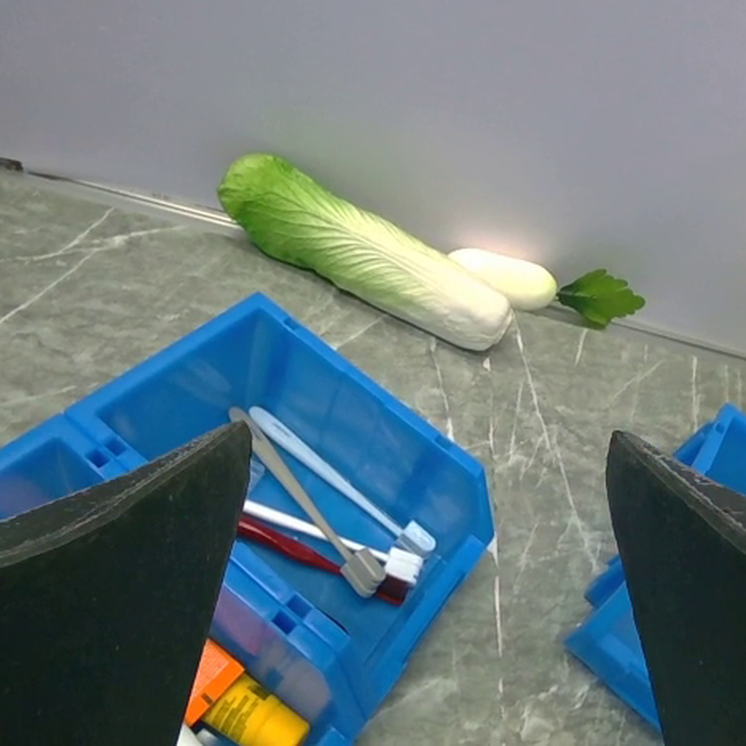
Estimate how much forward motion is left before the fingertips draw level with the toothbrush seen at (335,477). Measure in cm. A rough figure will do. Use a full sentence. The gripper's remaining advance to be level with the toothbrush seen at (335,477) is 16 centimeters.
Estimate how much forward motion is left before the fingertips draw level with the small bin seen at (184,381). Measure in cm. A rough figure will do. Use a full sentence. The gripper's remaining advance to be level with the small bin seen at (184,381) is 17 centimeters.
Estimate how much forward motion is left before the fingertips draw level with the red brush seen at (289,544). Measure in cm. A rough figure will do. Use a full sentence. The gripper's remaining advance to be level with the red brush seen at (289,544) is 10 centimeters.
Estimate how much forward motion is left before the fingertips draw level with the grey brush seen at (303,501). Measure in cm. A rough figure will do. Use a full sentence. The gripper's remaining advance to be level with the grey brush seen at (303,501) is 14 centimeters.
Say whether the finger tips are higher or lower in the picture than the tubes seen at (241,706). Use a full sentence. The finger tips are higher in the picture.
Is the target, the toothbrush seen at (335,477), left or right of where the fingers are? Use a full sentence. To reach the toothbrush seen at (335,477), the hand has to go left.
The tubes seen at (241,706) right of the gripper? no
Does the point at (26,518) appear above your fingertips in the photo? No.
